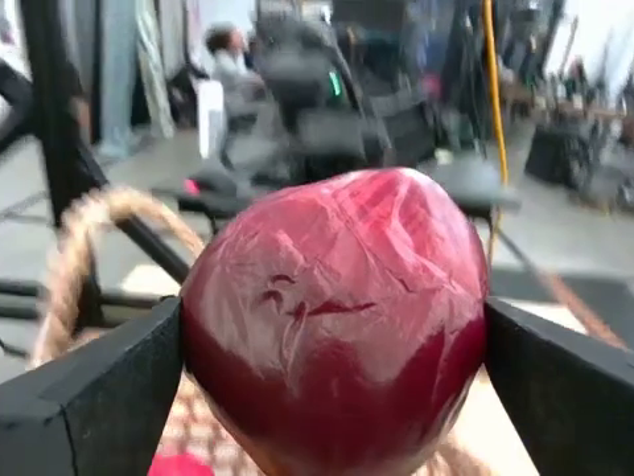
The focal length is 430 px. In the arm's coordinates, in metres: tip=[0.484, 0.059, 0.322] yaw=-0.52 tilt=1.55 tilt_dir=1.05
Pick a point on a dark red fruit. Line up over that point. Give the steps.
Dark red fruit: pixel (332, 317)
Where the gripper would land: (340, 314)
Error right in the image ≈ -0.005 m
Error up in the image ≈ -0.022 m
Image right, in the arm's axes = (cos(yaw), sin(yaw)) = (cos(-0.52), sin(-0.52)) = (0.868, -0.497)
Image up, in the arm's axes = (-sin(yaw), cos(yaw)) = (0.497, 0.868)
Move = error right * image right + error up * image up = -0.005 * (0.868, -0.497) + (-0.022) * (0.497, 0.868) = (-0.015, -0.017) m
Target = tip + move = (0.484, 0.059) + (-0.015, -0.017) = (0.469, 0.042) m
Distance to move = sqrt((-0.015)^2 + (-0.017)^2) = 0.023 m
Lined up already (within 0.02 m)? 0.023 >= 0.02, so no
